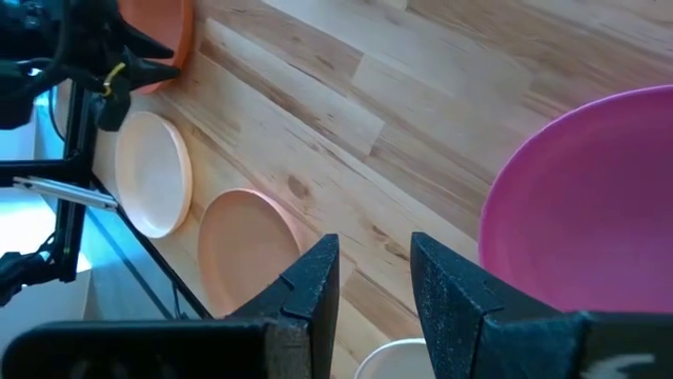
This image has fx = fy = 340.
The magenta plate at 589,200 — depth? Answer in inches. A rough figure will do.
9
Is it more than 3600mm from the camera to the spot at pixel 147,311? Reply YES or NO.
NO
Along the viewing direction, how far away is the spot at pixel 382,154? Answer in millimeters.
313
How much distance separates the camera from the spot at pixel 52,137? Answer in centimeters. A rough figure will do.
69
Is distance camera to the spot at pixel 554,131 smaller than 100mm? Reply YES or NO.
NO
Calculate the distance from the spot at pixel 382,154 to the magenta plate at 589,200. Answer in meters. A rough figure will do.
0.16
